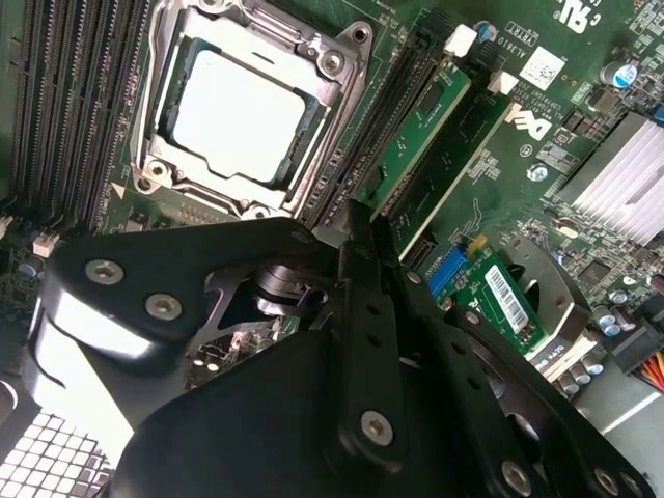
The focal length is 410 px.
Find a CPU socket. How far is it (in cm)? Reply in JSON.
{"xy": [252, 93], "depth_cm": 15.4}
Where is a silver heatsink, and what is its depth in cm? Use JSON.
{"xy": [616, 189], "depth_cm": 16.6}
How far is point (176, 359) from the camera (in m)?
0.073
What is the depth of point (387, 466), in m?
0.060
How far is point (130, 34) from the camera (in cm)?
14.8
